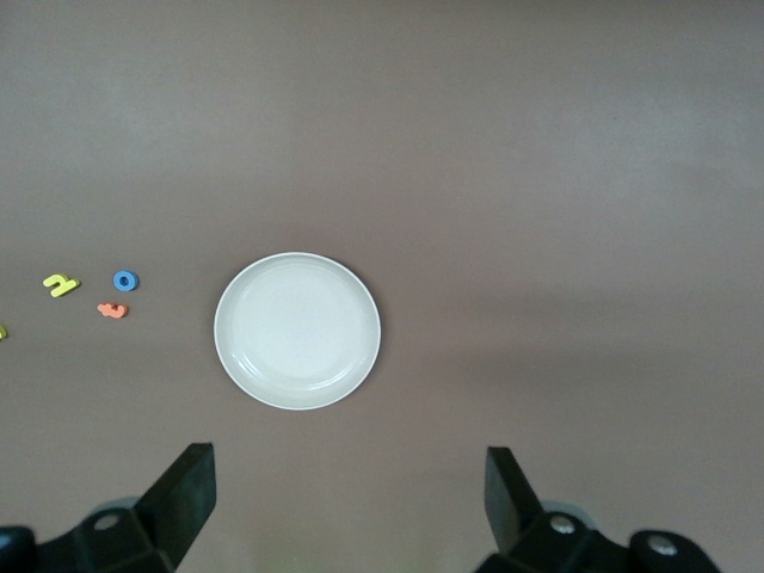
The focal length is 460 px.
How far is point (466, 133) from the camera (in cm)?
53.9
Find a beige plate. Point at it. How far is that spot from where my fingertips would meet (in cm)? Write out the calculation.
Where the fingertips would meet: pixel (354, 456), depth ≈ 16.4 cm
Beige plate: pixel (299, 331), depth ≈ 57.4 cm
Ahead = object depth - fingertip depth = 57.4 - 16.4 = 41.0 cm
Right of the fingertips ≈ -9.6 cm
Down from the fingertips ≈ -0.7 cm
Distance = sqrt(ahead^2 + right^2 + down^2) = sqrt(41.0^2 + (-9.6)^2 + (-0.7)^2) = 42.1 cm
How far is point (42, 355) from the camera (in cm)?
57.3
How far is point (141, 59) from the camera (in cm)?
50.6
